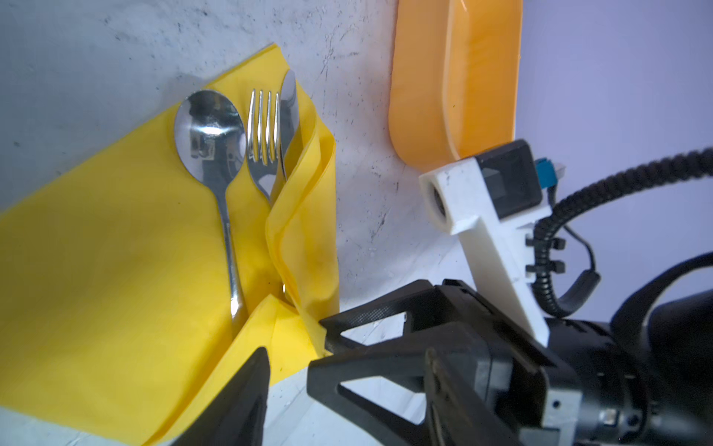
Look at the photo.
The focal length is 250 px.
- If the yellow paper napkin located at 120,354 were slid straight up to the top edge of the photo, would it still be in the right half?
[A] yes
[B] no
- B
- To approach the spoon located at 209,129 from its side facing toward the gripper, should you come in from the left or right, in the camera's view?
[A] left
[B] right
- B
